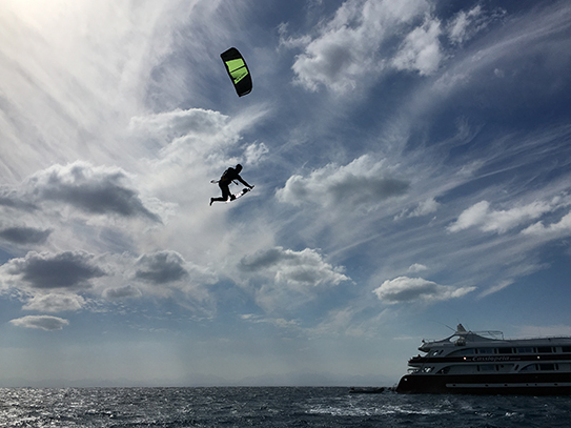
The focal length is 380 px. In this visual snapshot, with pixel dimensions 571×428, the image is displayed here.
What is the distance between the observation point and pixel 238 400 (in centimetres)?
7641

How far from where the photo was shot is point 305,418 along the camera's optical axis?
120 feet

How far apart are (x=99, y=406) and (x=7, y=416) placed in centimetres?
1833

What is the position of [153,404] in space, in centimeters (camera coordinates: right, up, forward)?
(-2238, -3213, 6362)

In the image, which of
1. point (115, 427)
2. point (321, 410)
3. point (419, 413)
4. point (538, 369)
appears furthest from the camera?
point (538, 369)

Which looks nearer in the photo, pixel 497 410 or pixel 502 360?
pixel 497 410

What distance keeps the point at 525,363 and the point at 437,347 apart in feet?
39.2

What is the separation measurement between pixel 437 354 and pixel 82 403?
65.3 metres

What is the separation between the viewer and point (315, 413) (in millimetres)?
40929

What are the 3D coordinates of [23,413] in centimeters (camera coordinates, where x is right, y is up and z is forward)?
(-3315, -2526, 4787)

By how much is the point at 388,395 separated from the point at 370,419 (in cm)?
4531

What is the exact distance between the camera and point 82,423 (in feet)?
115

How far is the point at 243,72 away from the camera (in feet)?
57.3

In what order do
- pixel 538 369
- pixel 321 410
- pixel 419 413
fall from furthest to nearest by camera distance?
pixel 538 369 → pixel 321 410 → pixel 419 413

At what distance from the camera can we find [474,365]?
55.9 metres

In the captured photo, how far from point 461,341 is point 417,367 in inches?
310

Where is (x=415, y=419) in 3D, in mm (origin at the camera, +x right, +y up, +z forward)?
(11614, -18184, 33062)

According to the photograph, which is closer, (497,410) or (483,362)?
(497,410)

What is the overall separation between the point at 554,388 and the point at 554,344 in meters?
6.11

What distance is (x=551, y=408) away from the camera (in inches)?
1520

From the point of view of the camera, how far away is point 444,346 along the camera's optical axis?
191 feet

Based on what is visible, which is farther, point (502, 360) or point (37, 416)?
point (502, 360)

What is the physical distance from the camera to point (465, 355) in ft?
186
